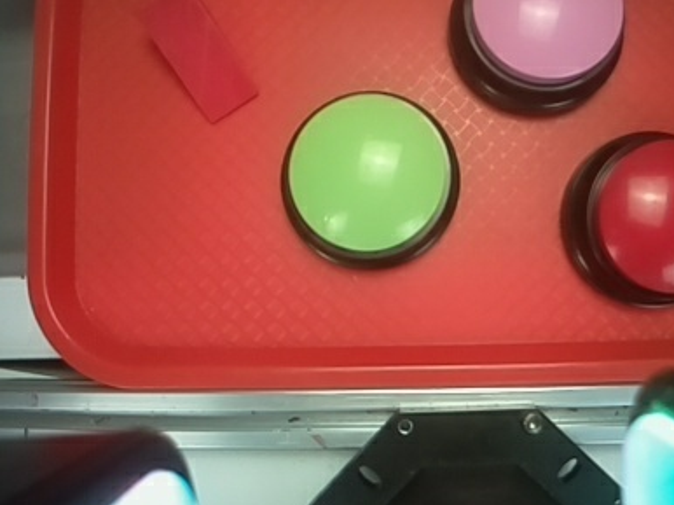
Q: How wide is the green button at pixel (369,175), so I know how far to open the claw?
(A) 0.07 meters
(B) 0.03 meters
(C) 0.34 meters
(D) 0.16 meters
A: A
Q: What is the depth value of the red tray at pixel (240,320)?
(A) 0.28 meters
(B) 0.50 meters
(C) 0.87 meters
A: A
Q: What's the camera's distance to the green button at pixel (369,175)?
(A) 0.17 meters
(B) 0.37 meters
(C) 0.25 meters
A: C
